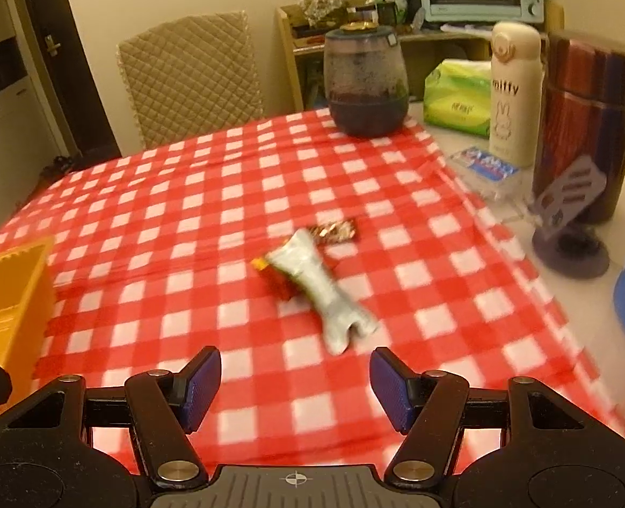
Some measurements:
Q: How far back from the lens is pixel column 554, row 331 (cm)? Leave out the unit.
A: 28.2
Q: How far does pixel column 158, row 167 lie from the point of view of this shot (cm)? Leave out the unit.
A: 64.3
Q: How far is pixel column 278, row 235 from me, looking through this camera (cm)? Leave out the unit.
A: 43.1
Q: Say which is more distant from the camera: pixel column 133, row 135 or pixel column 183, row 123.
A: pixel column 133, row 135
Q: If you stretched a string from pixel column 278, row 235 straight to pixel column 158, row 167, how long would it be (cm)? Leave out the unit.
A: 33.6
